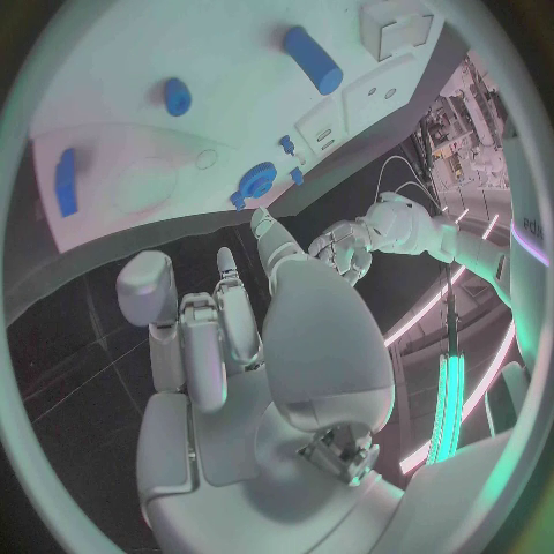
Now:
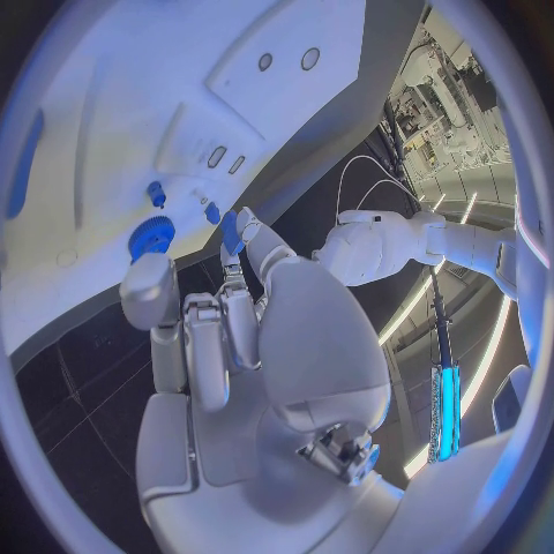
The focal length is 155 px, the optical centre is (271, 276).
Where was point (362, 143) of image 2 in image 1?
[398, 146]
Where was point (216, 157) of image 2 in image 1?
[323, 135]
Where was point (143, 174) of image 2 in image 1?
[289, 127]
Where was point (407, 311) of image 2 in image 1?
[418, 317]
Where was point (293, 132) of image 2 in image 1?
[361, 131]
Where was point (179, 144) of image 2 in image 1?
[317, 119]
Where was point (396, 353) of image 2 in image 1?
[403, 356]
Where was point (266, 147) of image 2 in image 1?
[344, 137]
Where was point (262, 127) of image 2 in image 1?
[350, 125]
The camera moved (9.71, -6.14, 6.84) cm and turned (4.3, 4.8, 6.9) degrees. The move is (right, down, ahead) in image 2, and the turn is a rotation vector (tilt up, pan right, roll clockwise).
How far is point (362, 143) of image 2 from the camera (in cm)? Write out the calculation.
In image 1: (398, 146)
Lens distortion: too large to triangulate
Depth: about 49.3 cm
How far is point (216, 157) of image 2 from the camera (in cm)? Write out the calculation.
In image 1: (323, 135)
Lens distortion: too large to triangulate
Depth: about 13.5 cm
